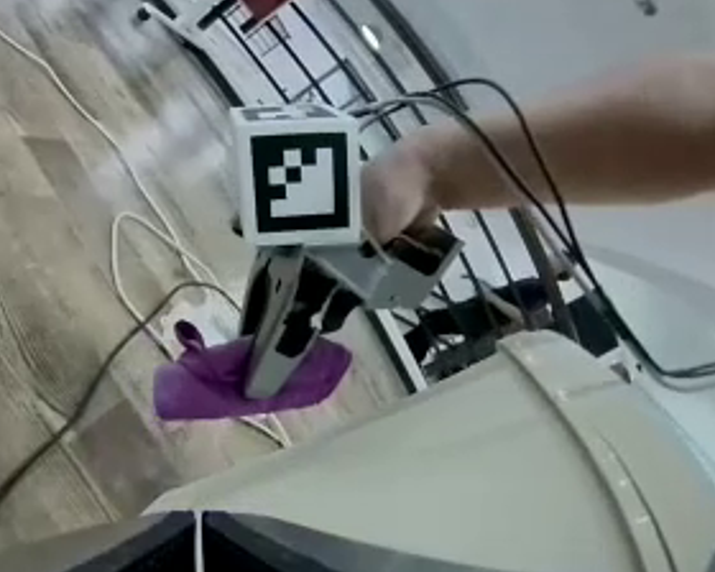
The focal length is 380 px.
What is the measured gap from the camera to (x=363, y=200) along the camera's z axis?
0.797 feet

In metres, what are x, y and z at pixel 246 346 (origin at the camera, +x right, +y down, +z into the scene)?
(-0.079, 0.044, 0.275)

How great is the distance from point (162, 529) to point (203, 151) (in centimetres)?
115.8

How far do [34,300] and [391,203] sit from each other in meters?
0.353

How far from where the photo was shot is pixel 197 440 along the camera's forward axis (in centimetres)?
44.0

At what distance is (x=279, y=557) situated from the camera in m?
0.073

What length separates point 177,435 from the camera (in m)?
0.410

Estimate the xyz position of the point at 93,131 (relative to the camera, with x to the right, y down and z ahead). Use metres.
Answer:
(-0.450, -0.301, 0.570)

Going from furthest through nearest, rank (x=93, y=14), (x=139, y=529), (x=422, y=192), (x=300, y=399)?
(x=93, y=14), (x=300, y=399), (x=422, y=192), (x=139, y=529)

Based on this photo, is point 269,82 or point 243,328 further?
point 269,82

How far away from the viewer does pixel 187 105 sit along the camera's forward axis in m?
1.202

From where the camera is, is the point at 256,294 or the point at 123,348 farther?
the point at 123,348

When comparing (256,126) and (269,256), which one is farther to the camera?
(269,256)

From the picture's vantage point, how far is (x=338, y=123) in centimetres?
20.4

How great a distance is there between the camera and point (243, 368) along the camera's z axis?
0.268 meters

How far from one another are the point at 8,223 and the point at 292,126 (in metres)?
0.359

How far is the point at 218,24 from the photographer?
196.2cm

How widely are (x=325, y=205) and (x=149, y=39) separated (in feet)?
5.185

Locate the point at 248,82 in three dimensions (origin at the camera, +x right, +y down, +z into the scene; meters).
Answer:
(-0.566, -1.233, 2.169)

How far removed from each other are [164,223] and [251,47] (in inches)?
74.70

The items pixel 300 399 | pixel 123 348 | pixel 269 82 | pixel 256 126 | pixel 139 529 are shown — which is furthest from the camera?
pixel 269 82

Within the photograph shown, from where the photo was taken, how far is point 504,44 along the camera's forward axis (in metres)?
4.536

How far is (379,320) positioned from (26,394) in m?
1.997
